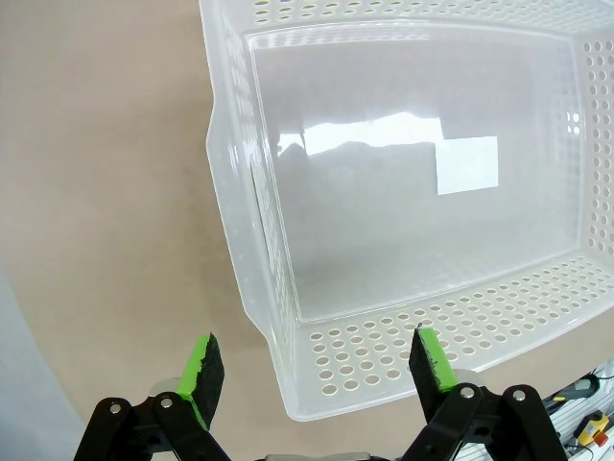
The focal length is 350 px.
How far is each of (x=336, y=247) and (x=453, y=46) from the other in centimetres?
15.3

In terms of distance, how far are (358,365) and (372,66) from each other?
0.176 metres

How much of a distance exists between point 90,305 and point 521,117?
336mm

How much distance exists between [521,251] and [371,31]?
196 millimetres

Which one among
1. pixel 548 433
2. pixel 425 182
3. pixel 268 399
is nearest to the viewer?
pixel 548 433

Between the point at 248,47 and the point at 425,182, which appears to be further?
the point at 425,182

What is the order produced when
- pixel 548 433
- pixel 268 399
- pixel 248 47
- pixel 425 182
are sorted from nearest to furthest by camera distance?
1. pixel 548 433
2. pixel 248 47
3. pixel 425 182
4. pixel 268 399

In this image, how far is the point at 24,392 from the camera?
0.229 metres

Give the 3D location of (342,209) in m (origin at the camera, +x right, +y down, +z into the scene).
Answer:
(0.022, -0.016, 0.212)

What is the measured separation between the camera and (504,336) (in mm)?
186

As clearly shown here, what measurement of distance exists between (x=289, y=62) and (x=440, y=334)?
0.188m

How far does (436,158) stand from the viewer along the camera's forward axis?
0.685ft

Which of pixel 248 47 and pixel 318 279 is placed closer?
pixel 248 47

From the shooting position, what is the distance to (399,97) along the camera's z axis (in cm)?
19.5

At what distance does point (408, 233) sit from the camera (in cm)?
22.2

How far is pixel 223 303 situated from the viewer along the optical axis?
0.222 m

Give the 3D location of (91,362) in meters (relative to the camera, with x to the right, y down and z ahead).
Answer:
(-0.170, 0.100, 0.225)

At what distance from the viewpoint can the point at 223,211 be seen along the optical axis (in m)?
0.127

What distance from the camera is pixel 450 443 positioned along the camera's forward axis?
68 mm

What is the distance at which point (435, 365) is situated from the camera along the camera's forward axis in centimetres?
10.4

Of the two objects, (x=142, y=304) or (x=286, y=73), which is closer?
(x=286, y=73)

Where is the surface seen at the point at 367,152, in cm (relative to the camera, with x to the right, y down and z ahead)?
(3.7, -5.0, 20.3)

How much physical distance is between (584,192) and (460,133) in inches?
5.74
